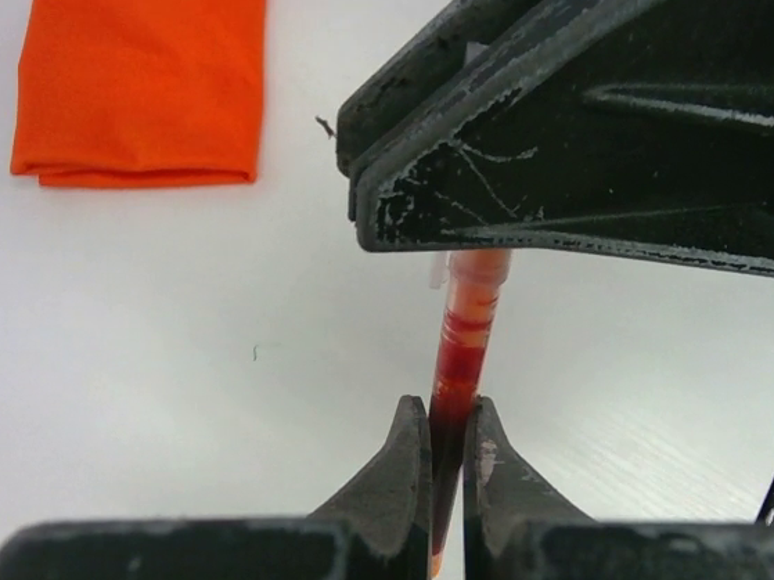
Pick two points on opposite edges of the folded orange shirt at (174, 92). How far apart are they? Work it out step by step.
Real size ~ 15.3 cm
Endpoints: (18, 92), (263, 92)
Size in pixels = 263 - 18 = 245 px
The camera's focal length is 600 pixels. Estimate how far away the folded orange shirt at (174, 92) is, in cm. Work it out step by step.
Depth = focal length * real size / size in pixels = 600 * 15.3 / 245 = 37.5 cm
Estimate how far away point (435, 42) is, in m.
0.10
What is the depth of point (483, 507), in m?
0.08
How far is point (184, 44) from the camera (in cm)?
40.2
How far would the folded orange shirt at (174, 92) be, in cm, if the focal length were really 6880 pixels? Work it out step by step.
Depth = focal length * real size / size in pixels = 6880 * 15.3 / 245 = 429.6 cm
